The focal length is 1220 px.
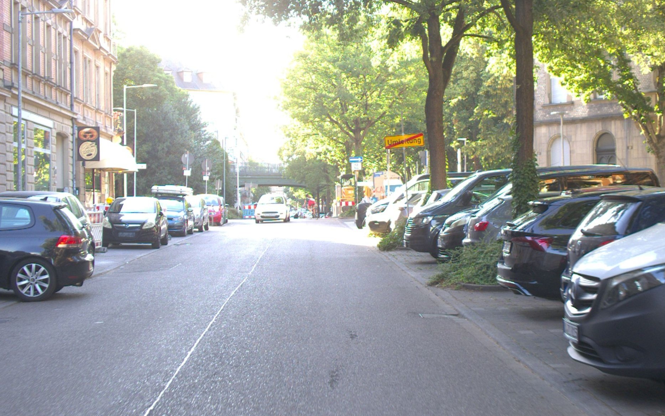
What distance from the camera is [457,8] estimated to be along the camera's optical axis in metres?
31.3

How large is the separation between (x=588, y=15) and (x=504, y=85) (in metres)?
48.0

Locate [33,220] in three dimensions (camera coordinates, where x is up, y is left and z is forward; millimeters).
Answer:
(-175, 4294, 17537)

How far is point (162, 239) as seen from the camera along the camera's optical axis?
1362 inches

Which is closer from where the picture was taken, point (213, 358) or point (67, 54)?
point (213, 358)

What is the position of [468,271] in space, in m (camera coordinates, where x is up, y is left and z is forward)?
(-0.99, -2.14, 19.24)

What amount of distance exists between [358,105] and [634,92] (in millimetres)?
29260

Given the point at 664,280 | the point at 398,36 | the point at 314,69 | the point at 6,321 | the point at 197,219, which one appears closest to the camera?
the point at 664,280

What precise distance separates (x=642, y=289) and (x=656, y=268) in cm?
21

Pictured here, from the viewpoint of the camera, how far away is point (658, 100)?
46.7m

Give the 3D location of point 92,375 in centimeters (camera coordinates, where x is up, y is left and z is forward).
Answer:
(-138, 201, 1021)

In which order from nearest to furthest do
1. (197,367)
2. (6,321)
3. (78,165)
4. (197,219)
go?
(197,367) < (6,321) < (197,219) < (78,165)

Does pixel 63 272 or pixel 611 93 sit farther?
pixel 611 93

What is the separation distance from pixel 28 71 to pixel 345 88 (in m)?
29.9

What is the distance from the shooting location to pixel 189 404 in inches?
344

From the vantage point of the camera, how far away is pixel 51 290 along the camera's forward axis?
17.4 m

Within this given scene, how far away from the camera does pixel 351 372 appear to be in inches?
404

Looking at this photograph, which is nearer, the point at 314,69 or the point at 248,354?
the point at 248,354

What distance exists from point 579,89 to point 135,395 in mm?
41080

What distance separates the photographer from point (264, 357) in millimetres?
11129

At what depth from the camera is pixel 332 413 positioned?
849 centimetres

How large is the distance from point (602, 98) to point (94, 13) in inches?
891

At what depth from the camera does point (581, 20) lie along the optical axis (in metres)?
28.8
